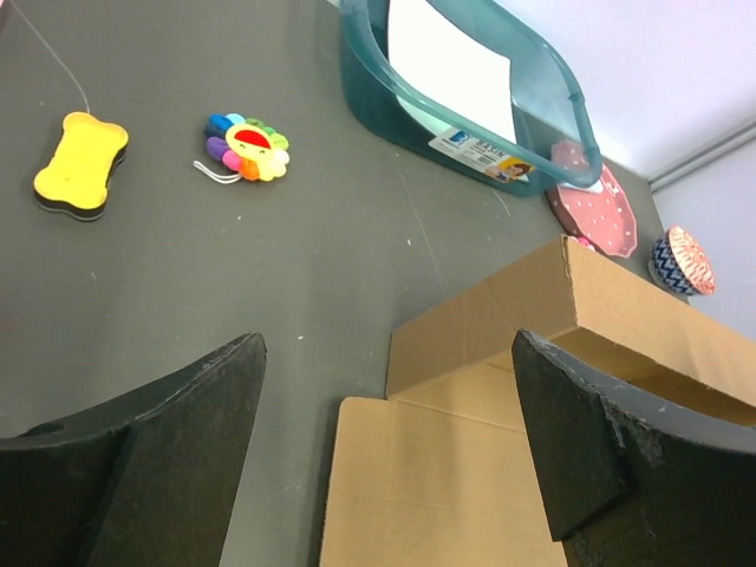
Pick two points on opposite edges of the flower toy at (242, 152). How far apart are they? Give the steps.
Real span ~ 6.6 cm
Edges: (206, 142), (286, 165)
Span in the image = sqrt((286 - 206)**2 + (165 - 142)**2) = 83 px
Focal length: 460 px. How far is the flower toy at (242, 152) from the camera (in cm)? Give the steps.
Depth = focal length * real span / span in the image = 460 * 6.6 / 83 = 36.6 cm
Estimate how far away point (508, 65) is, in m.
0.641
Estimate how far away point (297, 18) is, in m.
0.497
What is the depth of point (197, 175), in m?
0.359
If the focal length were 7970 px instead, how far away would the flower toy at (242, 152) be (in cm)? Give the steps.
Depth = focal length * real span / span in the image = 7970 * 6.6 / 83 = 633.8 cm
